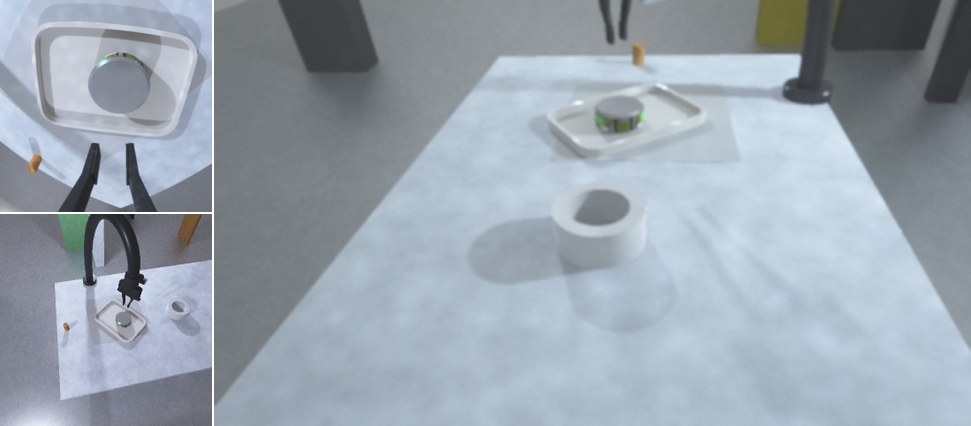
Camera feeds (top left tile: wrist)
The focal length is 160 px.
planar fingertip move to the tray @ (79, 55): Left 5.8 centimetres and up 4.3 centimetres.
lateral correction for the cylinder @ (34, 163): Left 21.2 centimetres.
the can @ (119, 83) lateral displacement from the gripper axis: Right 0.2 centimetres.
